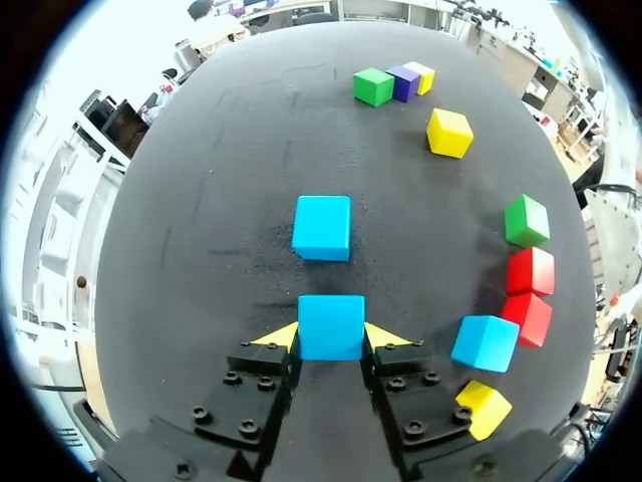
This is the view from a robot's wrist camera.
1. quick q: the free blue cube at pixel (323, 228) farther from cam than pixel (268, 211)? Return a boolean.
false
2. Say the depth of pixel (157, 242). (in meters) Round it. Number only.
0.16
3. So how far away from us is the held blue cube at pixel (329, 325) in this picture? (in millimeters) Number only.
92
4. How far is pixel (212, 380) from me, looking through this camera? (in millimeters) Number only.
116
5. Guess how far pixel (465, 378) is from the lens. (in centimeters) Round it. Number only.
10
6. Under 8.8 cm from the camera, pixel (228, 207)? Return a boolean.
false
